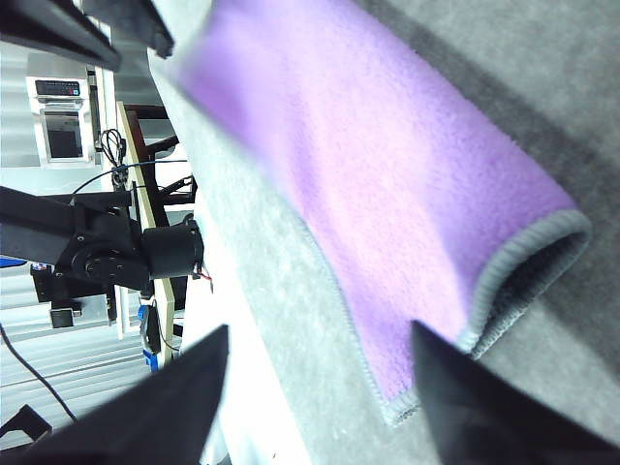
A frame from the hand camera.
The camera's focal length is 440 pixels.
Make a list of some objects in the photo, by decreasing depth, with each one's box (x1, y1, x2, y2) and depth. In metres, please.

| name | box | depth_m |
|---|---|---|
| white microwave | [26, 77, 95, 168] | 2.223 |
| purple towel | [175, 0, 589, 420] | 0.150 |

